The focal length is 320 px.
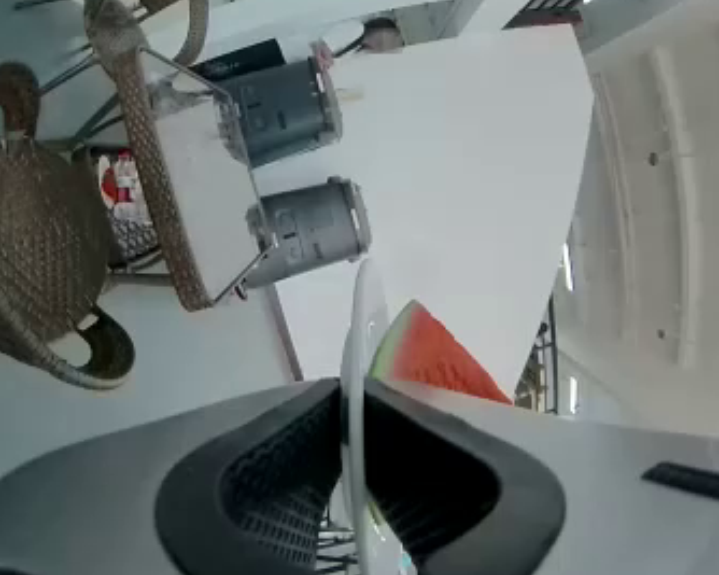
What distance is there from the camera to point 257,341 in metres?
2.257

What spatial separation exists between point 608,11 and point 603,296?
17.767ft

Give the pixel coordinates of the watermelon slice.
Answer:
(438, 356)

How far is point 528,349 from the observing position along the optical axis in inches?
126.30

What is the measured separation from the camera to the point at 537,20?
2.161 meters

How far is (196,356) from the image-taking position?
152.3 cm

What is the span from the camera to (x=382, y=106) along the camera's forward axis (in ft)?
7.833

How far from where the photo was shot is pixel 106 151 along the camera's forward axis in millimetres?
734

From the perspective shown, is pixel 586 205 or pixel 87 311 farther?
pixel 586 205

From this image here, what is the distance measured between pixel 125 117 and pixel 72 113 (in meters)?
0.586

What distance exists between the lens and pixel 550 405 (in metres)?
5.883

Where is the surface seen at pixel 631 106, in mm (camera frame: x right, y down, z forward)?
(4552, -2723, 3893)

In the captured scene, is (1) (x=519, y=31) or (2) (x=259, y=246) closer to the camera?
(2) (x=259, y=246)

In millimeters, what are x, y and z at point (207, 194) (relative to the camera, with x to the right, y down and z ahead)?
(-377, -220, 728)

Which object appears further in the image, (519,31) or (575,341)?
(575,341)

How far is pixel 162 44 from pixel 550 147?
3230mm

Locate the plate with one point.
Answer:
(358,375)

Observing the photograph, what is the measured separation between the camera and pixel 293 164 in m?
2.501

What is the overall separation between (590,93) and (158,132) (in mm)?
3603
